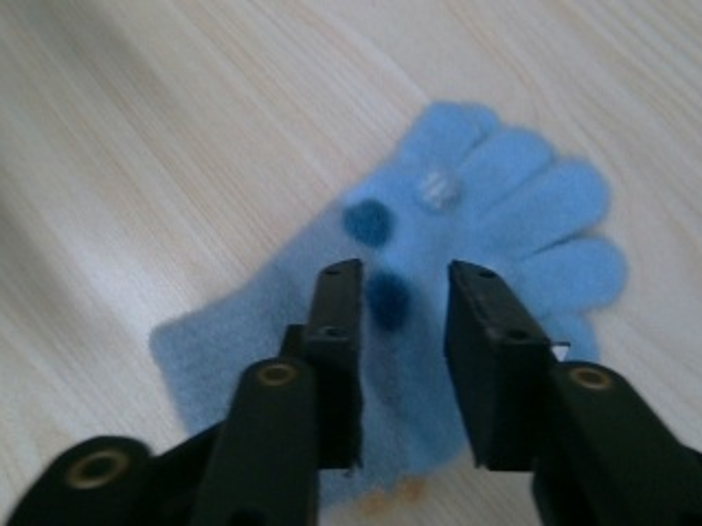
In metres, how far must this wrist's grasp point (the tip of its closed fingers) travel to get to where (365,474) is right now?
0.05

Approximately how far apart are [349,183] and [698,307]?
113mm

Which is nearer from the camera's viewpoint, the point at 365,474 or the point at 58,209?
the point at 365,474

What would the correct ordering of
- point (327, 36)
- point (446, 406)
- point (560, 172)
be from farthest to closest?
point (327, 36) > point (560, 172) > point (446, 406)

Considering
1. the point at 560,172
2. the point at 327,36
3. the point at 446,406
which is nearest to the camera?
the point at 446,406

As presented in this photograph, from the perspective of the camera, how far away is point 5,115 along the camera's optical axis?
0.540 feet

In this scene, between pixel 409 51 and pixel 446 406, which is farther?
pixel 409 51

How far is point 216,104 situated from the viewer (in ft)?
0.53

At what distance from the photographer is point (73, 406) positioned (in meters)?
0.14

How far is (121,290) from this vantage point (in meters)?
0.15

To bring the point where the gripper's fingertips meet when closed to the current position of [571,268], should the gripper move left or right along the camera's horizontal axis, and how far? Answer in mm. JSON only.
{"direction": "right", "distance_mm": 54}

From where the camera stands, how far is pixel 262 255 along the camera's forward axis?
15.0 cm

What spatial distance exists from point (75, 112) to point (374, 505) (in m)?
0.16

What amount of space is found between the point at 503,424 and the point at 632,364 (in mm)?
96

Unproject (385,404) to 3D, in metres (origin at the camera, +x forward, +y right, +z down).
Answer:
(0.097, 0.007, 0.029)

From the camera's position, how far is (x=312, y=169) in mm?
156

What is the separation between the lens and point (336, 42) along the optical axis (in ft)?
0.54

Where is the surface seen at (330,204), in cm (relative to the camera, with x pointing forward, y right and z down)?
(15.3, -0.7, -1.9)

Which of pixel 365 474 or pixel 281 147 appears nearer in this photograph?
pixel 365 474

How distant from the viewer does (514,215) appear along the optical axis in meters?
0.14

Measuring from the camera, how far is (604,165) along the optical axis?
15.2 centimetres

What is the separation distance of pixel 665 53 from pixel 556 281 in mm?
95

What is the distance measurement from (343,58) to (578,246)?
0.325 feet

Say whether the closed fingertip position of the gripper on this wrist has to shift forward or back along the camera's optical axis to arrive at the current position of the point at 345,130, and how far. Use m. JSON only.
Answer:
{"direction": "forward", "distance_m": 0.046}

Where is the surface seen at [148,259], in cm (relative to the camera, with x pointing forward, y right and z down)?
(15.2, -6.4, -0.1)

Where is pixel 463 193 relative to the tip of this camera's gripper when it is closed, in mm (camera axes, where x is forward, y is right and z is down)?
(11, 19, -24)

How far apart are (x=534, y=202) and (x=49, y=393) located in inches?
6.16
